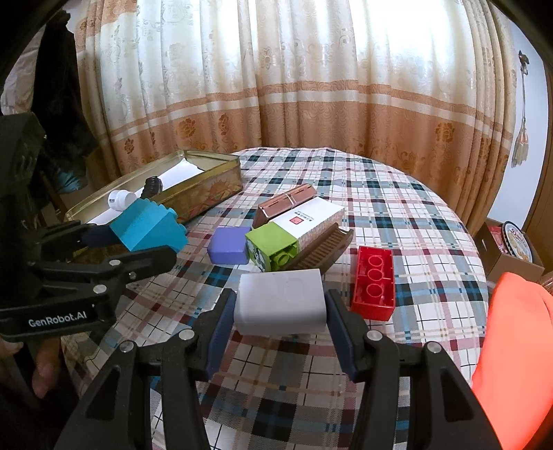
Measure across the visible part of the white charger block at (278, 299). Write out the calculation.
Actual size: about 3.8 cm
Edge pixels: (276, 272), (281, 336)
Size in pixels = sqrt((281 - 276)^2 + (336 - 272)^2) = 64 px
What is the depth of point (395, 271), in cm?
17.3
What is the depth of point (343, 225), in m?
0.239
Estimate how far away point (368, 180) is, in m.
0.326
